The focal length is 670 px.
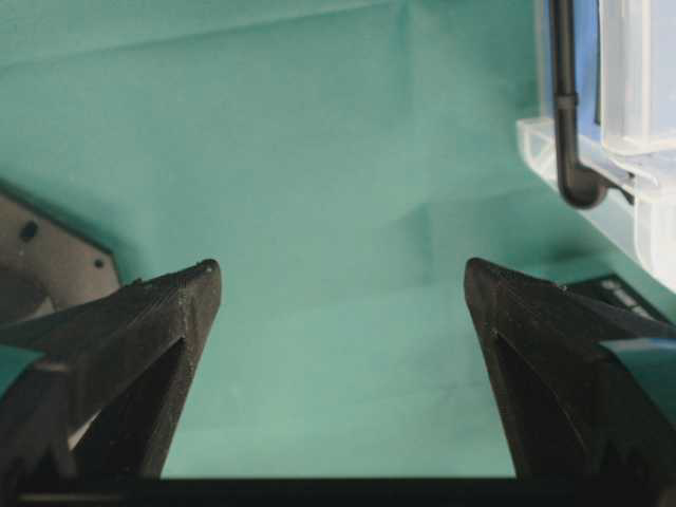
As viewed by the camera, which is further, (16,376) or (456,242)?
(456,242)

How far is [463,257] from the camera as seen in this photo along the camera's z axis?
0.40 m

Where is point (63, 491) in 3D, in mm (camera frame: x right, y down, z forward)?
(-36, 33, 91)

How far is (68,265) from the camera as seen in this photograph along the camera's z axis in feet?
1.23

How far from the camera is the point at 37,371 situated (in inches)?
3.70

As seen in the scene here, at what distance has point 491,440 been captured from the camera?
1.493 ft

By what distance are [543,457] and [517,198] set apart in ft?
0.92

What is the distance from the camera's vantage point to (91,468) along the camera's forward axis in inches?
4.83

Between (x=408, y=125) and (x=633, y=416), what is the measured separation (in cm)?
29.2

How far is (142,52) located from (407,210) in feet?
0.55

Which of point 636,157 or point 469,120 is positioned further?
point 469,120

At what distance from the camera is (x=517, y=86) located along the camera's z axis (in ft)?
1.19

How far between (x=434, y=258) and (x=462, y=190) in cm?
4.4

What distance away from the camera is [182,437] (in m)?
0.44

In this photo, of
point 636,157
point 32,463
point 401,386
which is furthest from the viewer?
point 401,386

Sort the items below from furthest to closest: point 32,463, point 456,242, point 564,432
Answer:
point 456,242, point 564,432, point 32,463

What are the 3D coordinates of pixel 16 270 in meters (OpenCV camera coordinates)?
(-0.176, 0.013, 0.381)

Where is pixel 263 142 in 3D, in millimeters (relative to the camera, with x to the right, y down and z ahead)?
(-34, -58, 366)

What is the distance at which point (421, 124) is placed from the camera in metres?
0.37

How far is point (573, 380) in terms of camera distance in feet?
0.32

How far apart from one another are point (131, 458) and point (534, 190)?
0.31m

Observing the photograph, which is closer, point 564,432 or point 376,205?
point 564,432

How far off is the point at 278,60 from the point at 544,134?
14.1cm
